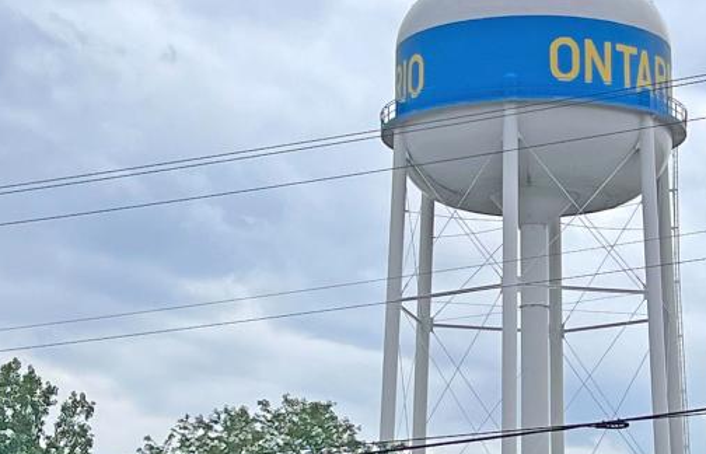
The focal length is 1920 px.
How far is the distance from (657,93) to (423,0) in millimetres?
7388

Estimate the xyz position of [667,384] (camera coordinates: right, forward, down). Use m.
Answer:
(8.79, 53.23, 4.40)

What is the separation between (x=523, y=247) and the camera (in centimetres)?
5743

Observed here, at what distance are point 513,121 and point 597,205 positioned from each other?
5997 mm

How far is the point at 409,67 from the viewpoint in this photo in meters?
55.4

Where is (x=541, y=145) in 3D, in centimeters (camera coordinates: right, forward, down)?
(521, 5314, -227)

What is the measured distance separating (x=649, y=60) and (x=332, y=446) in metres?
29.2

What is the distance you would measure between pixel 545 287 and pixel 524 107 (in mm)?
6126

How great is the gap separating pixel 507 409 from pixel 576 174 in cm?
699

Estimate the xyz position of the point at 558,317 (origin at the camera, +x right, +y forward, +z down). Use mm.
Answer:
(6141, 57339, 2700)

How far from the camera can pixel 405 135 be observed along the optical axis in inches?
2171

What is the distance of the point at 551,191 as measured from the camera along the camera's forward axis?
5568cm

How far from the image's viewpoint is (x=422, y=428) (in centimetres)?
5774

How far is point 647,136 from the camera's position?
53.9 metres

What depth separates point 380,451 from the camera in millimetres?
51110

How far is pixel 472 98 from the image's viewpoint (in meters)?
53.2

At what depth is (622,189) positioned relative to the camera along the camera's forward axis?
5622 centimetres

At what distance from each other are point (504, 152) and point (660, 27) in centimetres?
699
